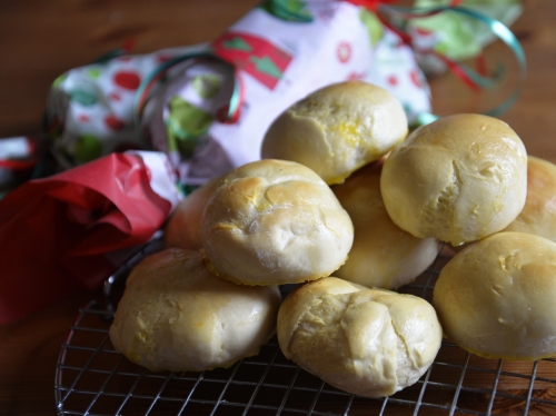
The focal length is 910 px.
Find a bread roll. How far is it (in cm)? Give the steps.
Pixel: (190, 315)
Opposite edges: (117, 310), (275, 319)
Size in the image = √((275 − 117)² + (319 − 310)²) = 158 px
Real size ≈ 8.0 cm
Distance from the camera = focal length × real size ÷ size in the image = 910 × 8.0 ÷ 158 = 46.1 cm
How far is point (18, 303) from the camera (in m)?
0.537
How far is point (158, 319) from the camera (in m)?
0.456
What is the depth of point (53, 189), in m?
0.543
